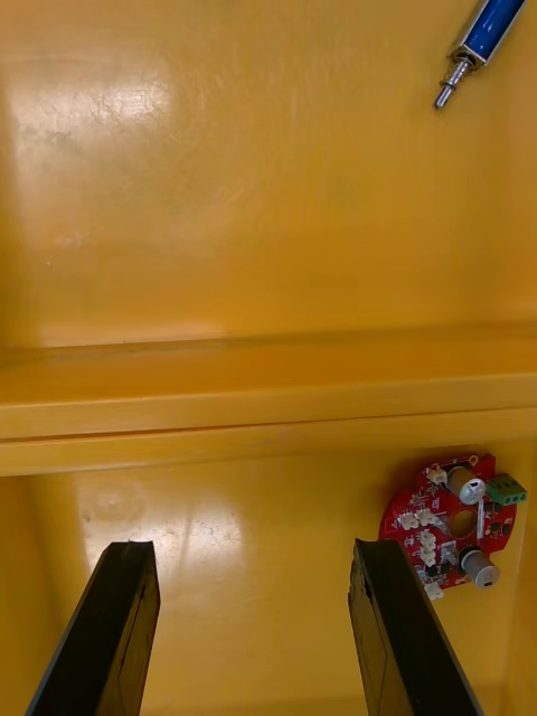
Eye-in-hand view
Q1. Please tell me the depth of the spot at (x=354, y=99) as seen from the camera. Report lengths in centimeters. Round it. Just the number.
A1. 20

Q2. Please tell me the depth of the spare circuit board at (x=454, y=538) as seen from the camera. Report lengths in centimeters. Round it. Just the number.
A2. 27

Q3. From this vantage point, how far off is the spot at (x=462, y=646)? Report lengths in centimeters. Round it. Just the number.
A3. 30

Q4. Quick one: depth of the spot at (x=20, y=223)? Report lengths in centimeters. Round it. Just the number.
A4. 21

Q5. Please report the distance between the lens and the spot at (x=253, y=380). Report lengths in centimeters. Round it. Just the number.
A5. 18

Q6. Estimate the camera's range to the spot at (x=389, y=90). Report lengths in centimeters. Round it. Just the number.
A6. 20

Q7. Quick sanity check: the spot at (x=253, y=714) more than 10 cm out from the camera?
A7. Yep.

